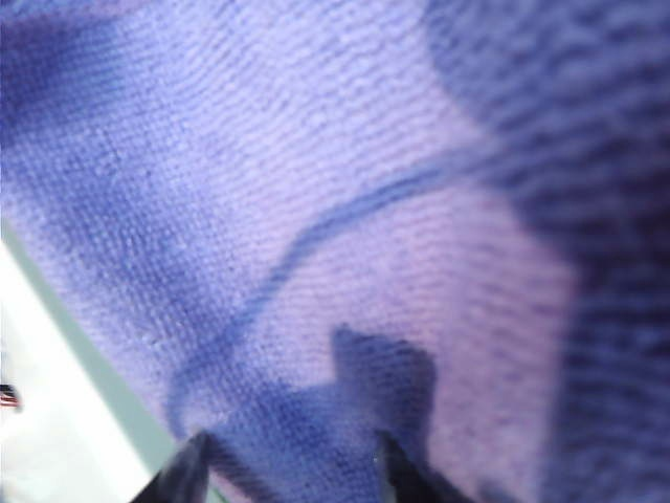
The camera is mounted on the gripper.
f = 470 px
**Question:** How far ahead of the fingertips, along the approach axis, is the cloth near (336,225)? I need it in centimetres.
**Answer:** 2.2 centimetres

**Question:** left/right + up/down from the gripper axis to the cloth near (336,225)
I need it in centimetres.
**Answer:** 0.8 centimetres right, then 3.6 centimetres up

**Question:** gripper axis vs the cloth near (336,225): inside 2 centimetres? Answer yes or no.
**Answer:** no

